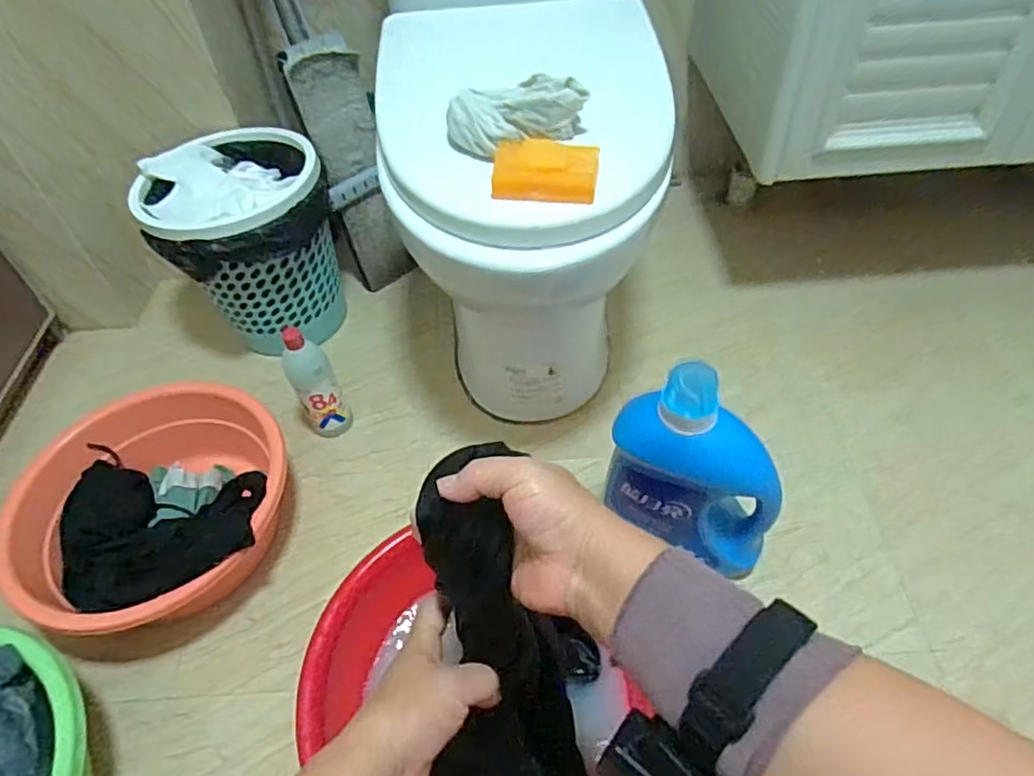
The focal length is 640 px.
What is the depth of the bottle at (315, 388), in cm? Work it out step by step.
Endpoints: (286, 326), (339, 435)
Real span: about 17.4 cm
Apparent span = sqrt((339 - 286)^2 + (435 - 326)^2) = 121 px
Distance from the camera = focal length * real span / apparent span = 640 * 17.4 / 121 = 92.0 cm
